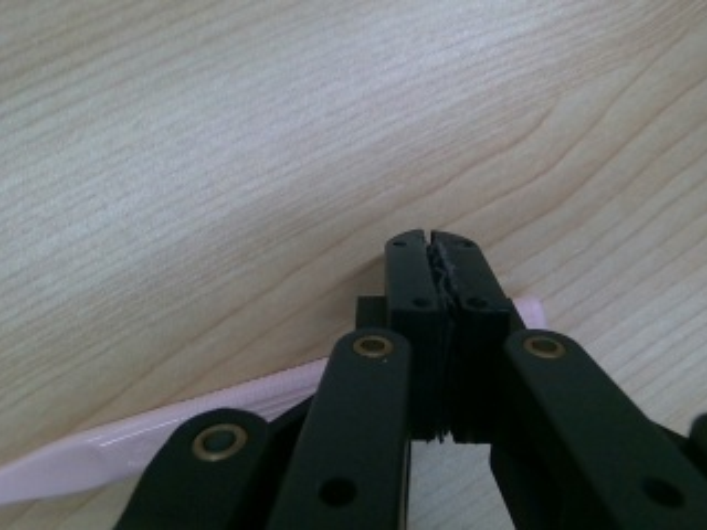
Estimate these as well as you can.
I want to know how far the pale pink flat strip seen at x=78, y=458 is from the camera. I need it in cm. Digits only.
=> 10.9
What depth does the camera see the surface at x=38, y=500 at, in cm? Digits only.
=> 10.8
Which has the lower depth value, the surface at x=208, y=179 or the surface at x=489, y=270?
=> surface at x=489, y=270
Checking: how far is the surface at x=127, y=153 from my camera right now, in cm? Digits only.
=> 10.6
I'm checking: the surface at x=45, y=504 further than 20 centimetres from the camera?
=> no
